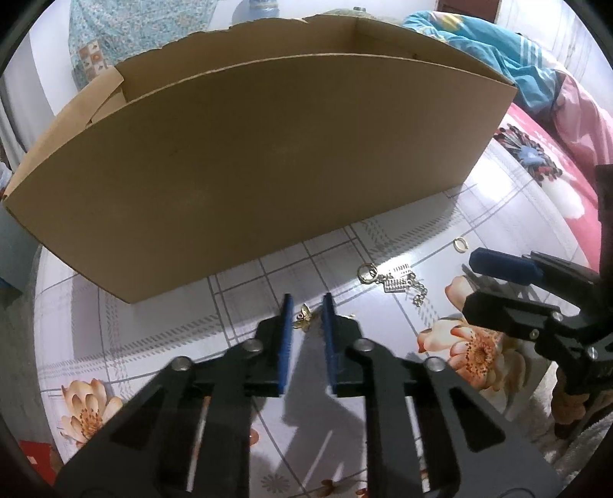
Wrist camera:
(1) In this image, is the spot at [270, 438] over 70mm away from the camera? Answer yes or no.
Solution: yes
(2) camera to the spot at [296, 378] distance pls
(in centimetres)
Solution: 10.8cm from the camera.
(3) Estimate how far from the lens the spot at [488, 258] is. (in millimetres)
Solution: 124mm, roughly.
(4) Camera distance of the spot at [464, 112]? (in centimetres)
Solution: 9.3cm or so.
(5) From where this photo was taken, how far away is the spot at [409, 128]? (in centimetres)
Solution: Roughly 9.3cm.
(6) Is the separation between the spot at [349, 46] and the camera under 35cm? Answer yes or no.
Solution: yes
